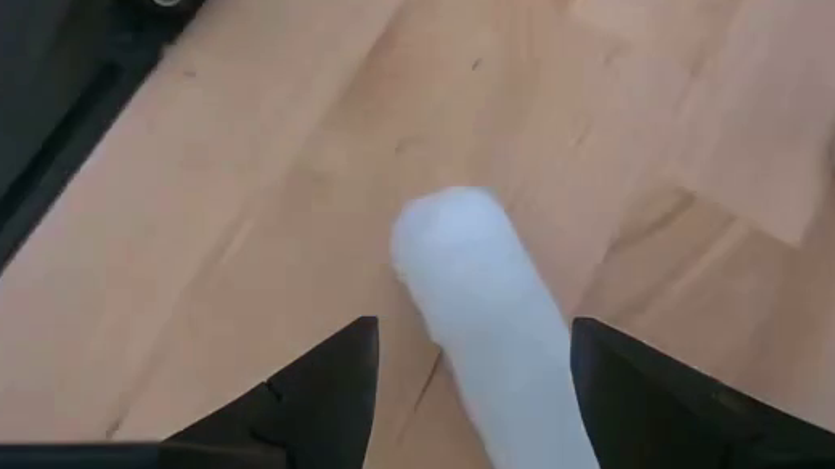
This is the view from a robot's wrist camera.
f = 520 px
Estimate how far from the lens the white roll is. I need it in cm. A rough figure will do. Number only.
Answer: 14
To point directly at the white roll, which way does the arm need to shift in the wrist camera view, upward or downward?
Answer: down
